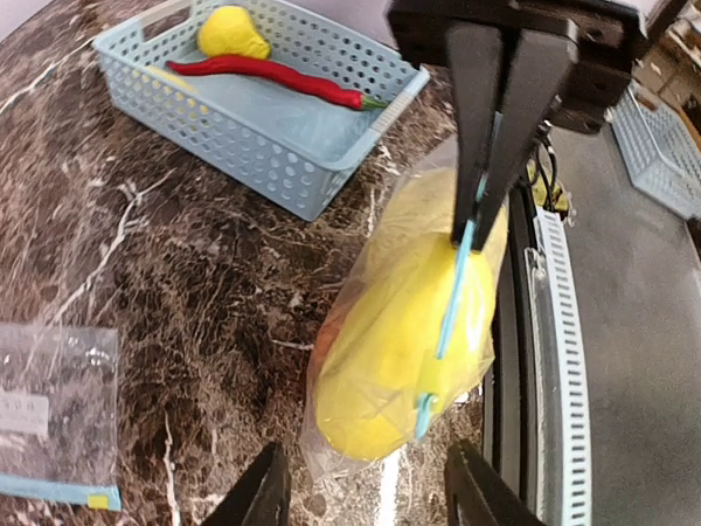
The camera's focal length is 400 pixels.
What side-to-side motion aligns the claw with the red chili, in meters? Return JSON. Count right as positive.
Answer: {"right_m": -0.054}
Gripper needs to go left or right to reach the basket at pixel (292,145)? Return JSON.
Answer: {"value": "left"}
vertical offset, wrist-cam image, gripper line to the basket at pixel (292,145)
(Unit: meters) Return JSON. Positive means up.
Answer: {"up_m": 0.040}
